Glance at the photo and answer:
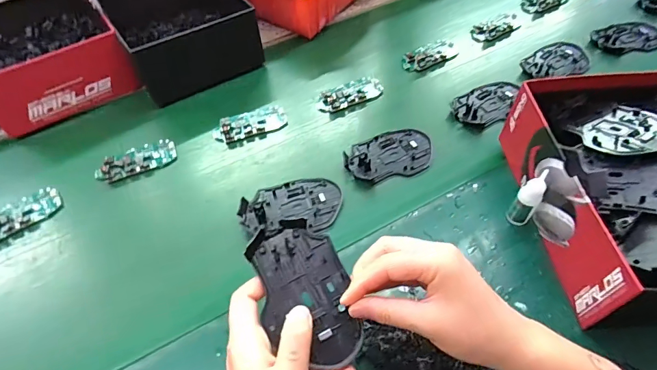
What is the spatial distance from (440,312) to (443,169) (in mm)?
236

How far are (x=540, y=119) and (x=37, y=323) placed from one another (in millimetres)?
554

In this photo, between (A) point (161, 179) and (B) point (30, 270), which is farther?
(A) point (161, 179)

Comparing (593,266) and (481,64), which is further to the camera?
(481,64)

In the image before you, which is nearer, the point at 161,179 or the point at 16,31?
the point at 161,179

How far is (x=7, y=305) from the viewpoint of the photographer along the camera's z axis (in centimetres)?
40.2

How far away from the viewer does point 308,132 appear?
529mm

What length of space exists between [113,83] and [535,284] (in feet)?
1.98

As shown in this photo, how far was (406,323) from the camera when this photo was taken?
27.9cm

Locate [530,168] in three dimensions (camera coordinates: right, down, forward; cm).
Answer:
(21.4, -1.8, 41.7)

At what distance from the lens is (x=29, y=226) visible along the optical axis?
45.4 cm

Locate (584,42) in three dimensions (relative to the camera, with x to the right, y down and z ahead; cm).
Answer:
(40.6, -22.7, 62.5)

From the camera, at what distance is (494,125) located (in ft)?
1.71

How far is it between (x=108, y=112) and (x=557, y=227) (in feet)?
1.93

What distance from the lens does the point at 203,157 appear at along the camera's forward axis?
0.51 meters

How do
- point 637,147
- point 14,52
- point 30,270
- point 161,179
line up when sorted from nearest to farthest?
point 637,147 → point 30,270 → point 161,179 → point 14,52

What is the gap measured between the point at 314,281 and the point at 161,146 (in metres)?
0.32

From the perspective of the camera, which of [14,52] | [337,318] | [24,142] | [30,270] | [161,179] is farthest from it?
[14,52]

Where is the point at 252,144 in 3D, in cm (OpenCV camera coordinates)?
(-10.2, -5.3, 52.5)

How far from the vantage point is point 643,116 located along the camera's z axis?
395 millimetres

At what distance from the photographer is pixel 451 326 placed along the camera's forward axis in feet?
0.88

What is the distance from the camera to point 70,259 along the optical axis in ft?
1.44
